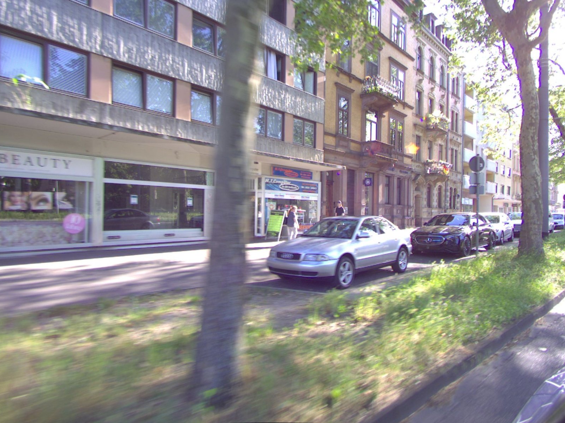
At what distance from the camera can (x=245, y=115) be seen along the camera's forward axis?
224cm

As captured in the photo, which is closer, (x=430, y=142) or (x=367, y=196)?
(x=367, y=196)

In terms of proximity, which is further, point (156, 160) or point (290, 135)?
point (290, 135)

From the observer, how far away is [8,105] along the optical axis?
929 centimetres

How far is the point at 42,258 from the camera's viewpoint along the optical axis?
9.22 metres

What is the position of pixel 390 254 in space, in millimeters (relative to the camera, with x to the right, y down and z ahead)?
(2496, 959, 8218)

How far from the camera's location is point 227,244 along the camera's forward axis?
13430 mm

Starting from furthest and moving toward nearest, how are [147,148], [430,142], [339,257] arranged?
[430,142] > [147,148] > [339,257]

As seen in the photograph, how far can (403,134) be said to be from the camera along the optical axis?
2691 cm

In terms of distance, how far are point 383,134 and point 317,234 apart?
19.0m

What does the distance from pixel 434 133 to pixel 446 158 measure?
11.4 ft

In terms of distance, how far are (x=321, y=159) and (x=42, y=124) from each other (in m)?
13.1

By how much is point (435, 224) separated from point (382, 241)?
6.47 m

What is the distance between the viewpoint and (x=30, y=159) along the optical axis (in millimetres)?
9737

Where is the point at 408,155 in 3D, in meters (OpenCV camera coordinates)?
(9.79, -4.19, 27.50)

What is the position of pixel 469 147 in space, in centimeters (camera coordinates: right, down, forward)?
(2108, -697, 3999)

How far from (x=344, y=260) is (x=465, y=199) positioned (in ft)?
119

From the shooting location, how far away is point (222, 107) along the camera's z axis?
7.26 ft

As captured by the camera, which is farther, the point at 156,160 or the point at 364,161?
the point at 364,161

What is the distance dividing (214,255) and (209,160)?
15.4ft

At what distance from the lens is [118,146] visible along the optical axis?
1155 cm

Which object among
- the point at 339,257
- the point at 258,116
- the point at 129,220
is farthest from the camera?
the point at 129,220

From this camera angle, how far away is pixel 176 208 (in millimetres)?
18299
